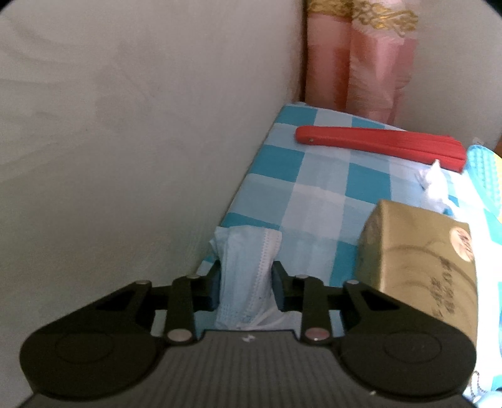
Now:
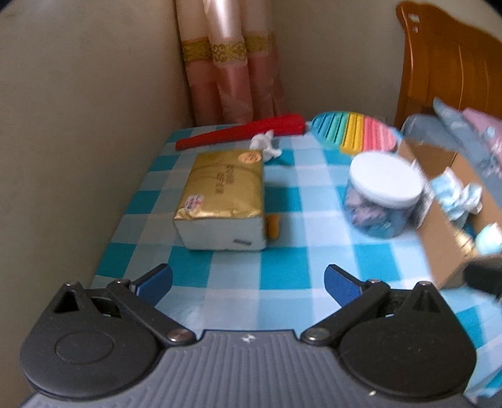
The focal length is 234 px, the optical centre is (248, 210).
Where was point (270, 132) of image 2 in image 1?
[438, 165]
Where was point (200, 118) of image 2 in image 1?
[312, 91]
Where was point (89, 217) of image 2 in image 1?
hidden
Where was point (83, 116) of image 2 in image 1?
[139, 54]
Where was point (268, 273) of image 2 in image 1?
out of view
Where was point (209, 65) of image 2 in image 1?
[344, 26]
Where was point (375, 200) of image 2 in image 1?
out of view
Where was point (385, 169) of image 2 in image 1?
out of view
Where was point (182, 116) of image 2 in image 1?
[294, 83]
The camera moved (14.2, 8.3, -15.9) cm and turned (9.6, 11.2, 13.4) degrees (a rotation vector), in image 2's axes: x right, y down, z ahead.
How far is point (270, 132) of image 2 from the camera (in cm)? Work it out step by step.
In image 1: (438, 165)
Lens distortion: too large to triangulate
Estimated depth ≈ 44.1 cm
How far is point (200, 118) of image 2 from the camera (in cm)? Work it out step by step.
In image 1: (312, 91)
Lens distortion: too large to triangulate
Estimated depth ≈ 66.7 cm
